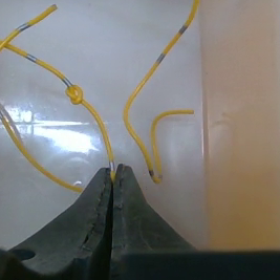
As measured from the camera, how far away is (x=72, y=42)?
0.536 ft

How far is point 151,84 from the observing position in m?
0.164

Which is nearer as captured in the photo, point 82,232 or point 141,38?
point 82,232

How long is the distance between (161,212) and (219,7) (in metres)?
0.077

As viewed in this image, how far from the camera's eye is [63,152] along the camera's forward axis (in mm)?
158

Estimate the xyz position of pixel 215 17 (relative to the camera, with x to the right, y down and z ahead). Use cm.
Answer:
(2.6, -4.3, 14.4)

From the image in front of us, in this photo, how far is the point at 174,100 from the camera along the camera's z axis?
0.164 meters

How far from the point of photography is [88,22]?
165 mm

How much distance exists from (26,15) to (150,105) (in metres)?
0.061

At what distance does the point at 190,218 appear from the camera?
0.521 ft

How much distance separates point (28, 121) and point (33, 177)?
2.2 cm

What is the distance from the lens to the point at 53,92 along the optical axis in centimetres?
16.0

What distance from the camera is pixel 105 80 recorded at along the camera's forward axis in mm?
163

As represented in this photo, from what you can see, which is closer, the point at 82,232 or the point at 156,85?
the point at 82,232

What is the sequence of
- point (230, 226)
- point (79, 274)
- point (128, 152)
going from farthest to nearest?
1. point (128, 152)
2. point (230, 226)
3. point (79, 274)

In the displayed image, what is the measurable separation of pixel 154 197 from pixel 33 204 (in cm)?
4.6

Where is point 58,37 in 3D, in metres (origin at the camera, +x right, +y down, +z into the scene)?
(-0.033, -0.041, 0.163)
